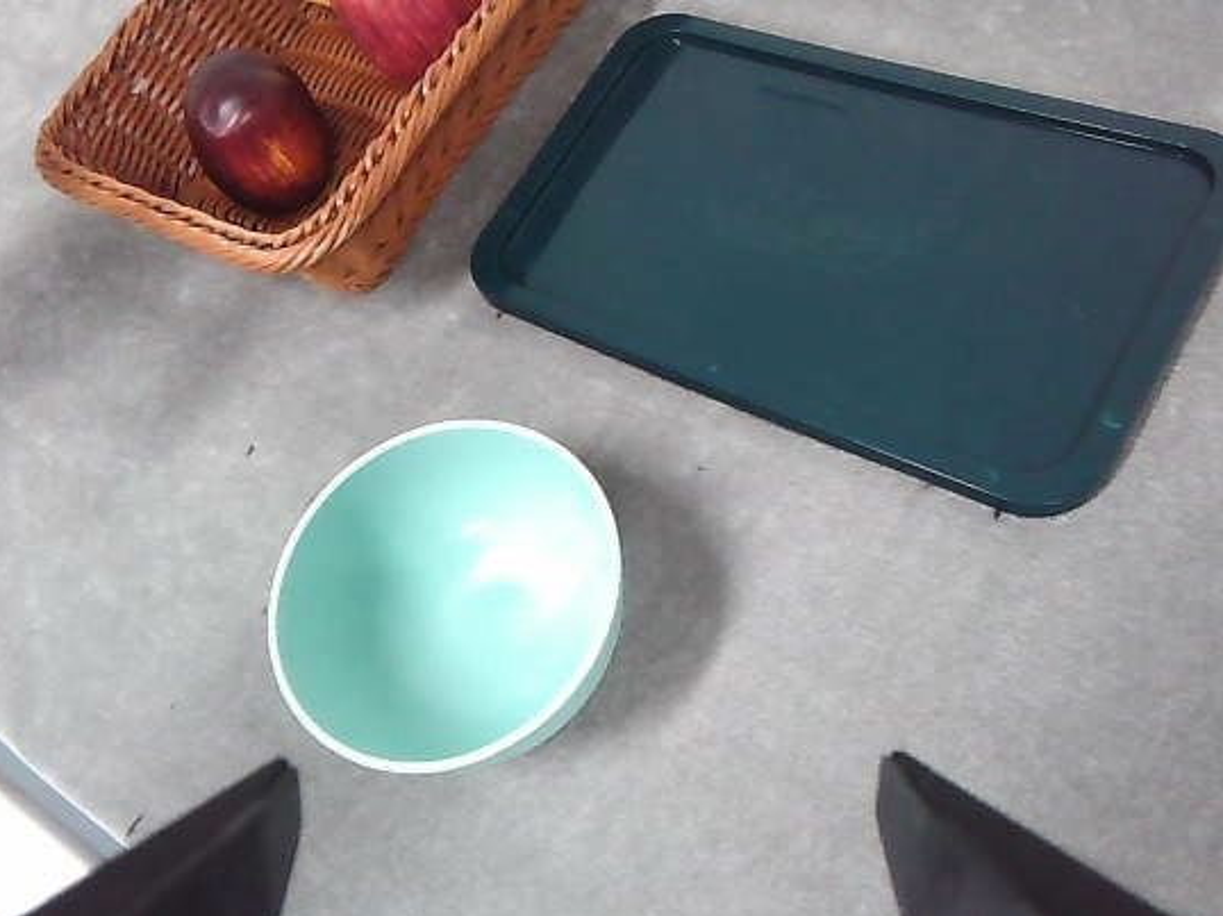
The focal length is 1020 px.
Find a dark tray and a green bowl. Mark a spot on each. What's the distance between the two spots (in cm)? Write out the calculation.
Dark tray: at (867, 239), depth: about 39.6 cm
Green bowl: at (446, 596), depth: about 38.2 cm
Difference in the image plane: about 21.1 cm
Depth difference = 39.6 - 38.2 = 1.4 cm
Total distance = sqrt(difference in the image plane^2 + depth difference^2) = sqrt(21.1^2 + 1.4^2) = 21.1 cm
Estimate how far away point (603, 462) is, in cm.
39.3
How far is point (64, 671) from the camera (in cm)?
42.1
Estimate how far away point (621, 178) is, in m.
0.443
